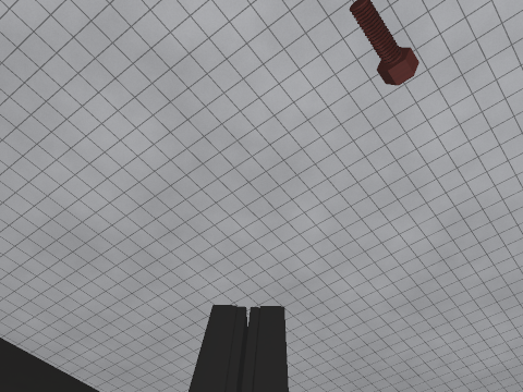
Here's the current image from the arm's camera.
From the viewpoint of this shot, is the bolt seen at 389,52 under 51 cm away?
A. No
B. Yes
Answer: B
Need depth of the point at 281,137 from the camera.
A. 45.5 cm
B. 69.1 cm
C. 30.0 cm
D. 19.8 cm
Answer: C
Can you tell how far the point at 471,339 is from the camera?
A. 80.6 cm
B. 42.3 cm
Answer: B
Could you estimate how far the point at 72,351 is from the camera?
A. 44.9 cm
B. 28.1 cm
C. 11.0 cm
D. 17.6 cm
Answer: A
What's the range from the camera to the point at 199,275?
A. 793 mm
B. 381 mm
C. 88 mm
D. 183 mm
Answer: B
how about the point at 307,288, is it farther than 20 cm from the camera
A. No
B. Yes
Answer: B
